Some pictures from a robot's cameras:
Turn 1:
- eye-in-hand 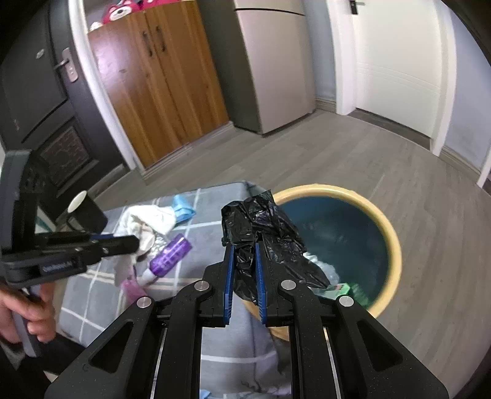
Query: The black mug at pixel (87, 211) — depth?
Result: 0.374 meters
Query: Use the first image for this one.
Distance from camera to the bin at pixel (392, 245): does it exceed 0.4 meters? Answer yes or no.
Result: no
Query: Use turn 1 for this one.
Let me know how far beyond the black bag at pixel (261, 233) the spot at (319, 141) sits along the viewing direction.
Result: 0.771 meters
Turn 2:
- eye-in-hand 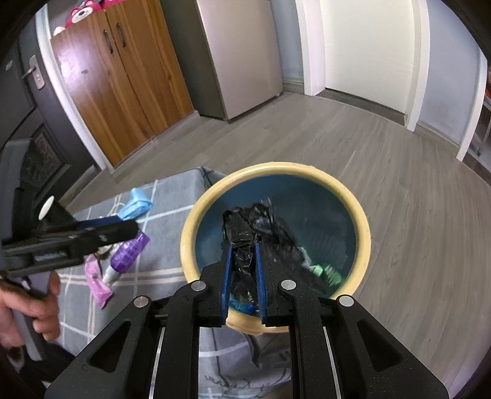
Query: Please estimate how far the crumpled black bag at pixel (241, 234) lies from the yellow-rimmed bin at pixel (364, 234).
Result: 0.170 meters
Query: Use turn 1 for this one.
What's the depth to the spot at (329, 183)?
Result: 0.699 meters
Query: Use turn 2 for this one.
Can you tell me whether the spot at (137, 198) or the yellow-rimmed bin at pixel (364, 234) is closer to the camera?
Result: the yellow-rimmed bin at pixel (364, 234)
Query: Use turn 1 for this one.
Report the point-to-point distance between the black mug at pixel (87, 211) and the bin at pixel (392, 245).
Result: 0.661 meters
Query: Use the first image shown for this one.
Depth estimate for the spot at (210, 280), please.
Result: 0.086 meters
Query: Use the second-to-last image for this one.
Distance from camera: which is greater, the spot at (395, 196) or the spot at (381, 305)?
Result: the spot at (395, 196)
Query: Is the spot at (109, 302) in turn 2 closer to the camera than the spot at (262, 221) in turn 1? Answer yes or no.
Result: no
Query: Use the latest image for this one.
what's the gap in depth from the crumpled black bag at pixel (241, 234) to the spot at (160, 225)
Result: 0.188 meters
